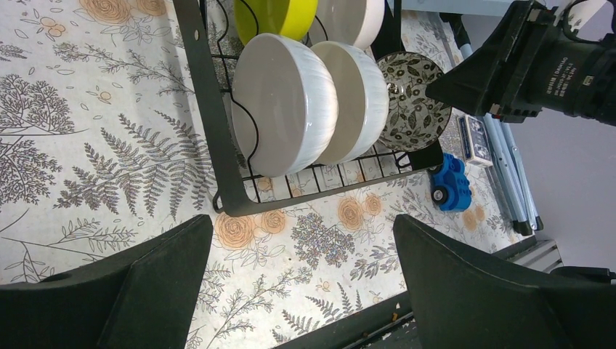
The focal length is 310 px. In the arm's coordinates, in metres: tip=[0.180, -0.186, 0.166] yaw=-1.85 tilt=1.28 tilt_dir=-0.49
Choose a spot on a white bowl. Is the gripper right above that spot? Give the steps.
White bowl: at (283, 83)
Spot straight below the gripper: (206, 249)
Error right in the image ~ 0.016 m
Error up in the image ~ 0.116 m
Image right, in the arm's axes = (cos(yaw), sin(yaw)) = (cos(-1.85), sin(-1.85)) = (-0.276, -0.961)
Image up, in the arm's axes = (-sin(yaw), cos(yaw)) = (0.961, -0.276)
Move = error right * image right + error up * image up = 0.016 * (-0.276, -0.961) + 0.116 * (0.961, -0.276) = (0.107, -0.047) m
New position = tip + move = (0.180, -0.186) + (0.107, -0.047) = (0.287, -0.233) m
Distance to move = sqrt(0.107**2 + (-0.047)**2) = 0.117 m
Lined up (within 0.02 m)? 0.117 >= 0.02, so no
